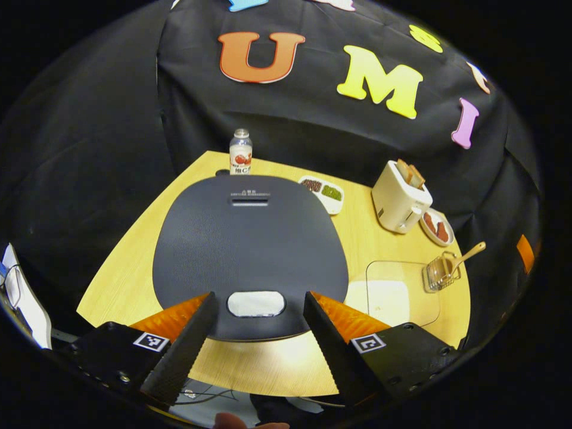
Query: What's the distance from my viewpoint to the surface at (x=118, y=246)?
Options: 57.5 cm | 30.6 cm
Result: 30.6 cm
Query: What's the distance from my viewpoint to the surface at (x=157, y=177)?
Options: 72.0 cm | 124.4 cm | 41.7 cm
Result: 72.0 cm
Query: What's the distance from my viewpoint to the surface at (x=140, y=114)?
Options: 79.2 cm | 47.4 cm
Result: 47.4 cm
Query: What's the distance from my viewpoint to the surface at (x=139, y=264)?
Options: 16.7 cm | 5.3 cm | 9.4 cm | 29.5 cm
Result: 29.5 cm
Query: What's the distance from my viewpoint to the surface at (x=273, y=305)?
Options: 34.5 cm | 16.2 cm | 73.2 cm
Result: 16.2 cm
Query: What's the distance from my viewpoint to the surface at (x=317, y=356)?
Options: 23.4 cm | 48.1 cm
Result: 23.4 cm
